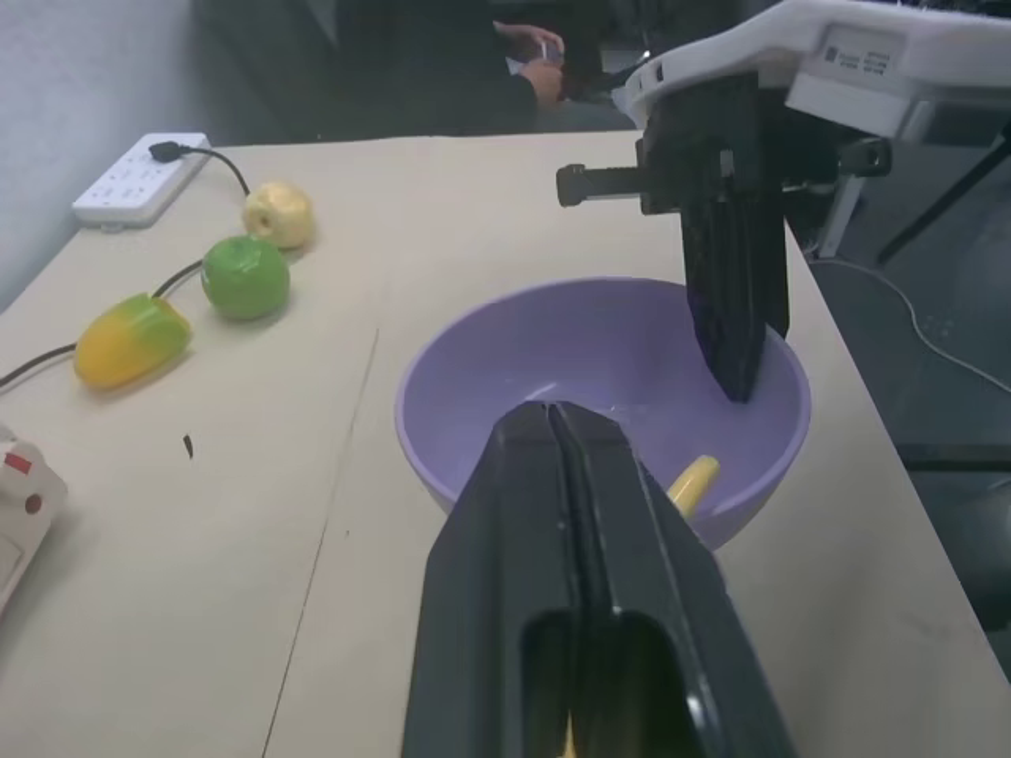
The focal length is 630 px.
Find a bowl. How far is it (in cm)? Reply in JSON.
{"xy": [602, 371], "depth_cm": 26.8}
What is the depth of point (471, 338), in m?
0.264
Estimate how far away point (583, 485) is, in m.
0.068
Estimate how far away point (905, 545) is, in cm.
36.4
